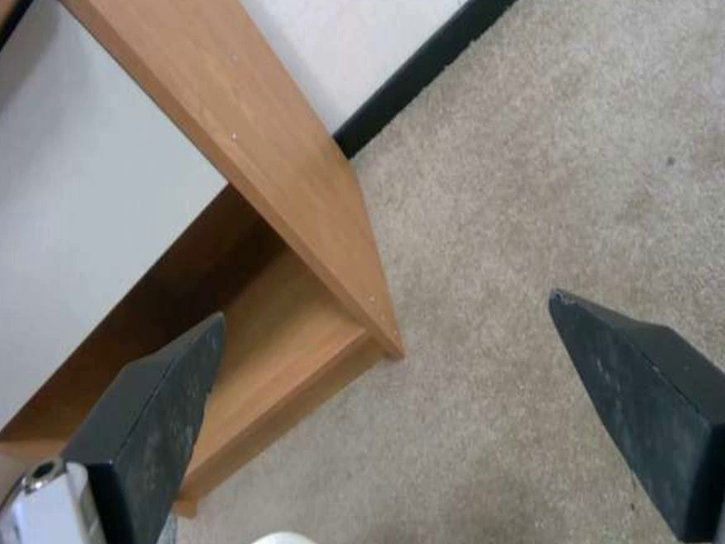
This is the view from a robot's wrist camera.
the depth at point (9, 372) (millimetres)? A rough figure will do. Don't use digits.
three hundred ninety millimetres
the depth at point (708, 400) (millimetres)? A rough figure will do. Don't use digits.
seventy-three millimetres
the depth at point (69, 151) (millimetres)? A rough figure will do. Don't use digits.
two hundred ninety-one millimetres
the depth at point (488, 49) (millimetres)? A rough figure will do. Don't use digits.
six hundred sixty millimetres
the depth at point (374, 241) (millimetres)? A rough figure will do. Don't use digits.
six hundred twenty-five millimetres
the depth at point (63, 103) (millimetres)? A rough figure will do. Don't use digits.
two hundred seventy-two millimetres
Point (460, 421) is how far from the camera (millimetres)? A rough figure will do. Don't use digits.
four hundred thirty-three millimetres
